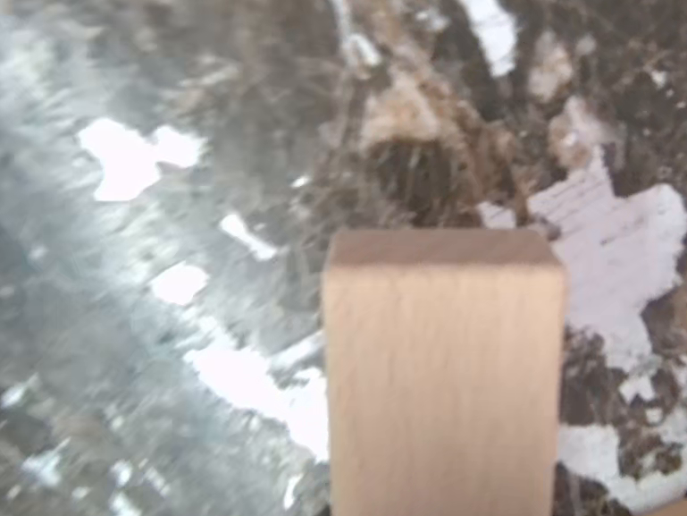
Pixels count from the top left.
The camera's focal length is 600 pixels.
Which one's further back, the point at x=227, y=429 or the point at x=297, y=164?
The point at x=227, y=429.
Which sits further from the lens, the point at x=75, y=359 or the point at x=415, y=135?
The point at x=75, y=359.
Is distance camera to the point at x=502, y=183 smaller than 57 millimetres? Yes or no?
No.
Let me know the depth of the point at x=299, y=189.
Roughly 116 millimetres.
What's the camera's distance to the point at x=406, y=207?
Roughly 115 millimetres.
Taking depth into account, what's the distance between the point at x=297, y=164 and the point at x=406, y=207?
Roughly 22 millimetres.
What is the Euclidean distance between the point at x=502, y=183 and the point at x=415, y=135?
Roughly 19 millimetres.
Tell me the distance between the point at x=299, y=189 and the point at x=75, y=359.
Roughly 56 millimetres.
